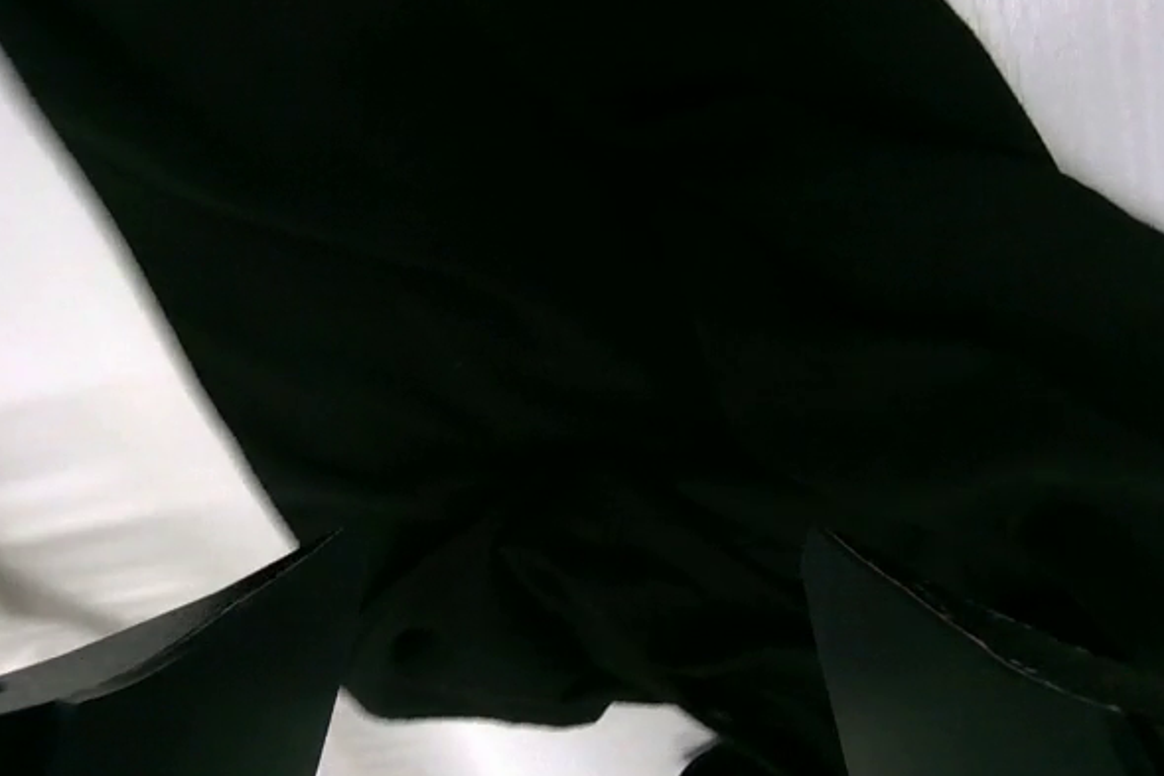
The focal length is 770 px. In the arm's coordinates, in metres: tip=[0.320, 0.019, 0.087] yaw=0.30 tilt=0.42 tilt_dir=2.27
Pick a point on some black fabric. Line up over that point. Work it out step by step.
Black fabric: at (581, 289)
Where the gripper would land: (619, 427)
Offset right in the image ≈ -0.009 m
Offset up in the image ≈ 0.036 m
Image right, in the arm's axes = (cos(yaw), sin(yaw)) = (cos(0.30), sin(0.30)) = (0.955, 0.296)
Image up, in the arm's axes = (-sin(yaw), cos(yaw)) = (-0.296, 0.955)
Move = offset right × image right + offset up × image up = -0.009 × (0.955, 0.296) + 0.036 × (-0.296, 0.955) = (-0.019, 0.032) m
Goal = tip + move = (0.320, 0.019) + (-0.019, 0.032) = (0.301, 0.051) m
Distance to move = √((-0.019)² + 0.032²) = 0.037 m
Already lined up (within 0.02 m)? 0.037 ≥ 0.02, so no
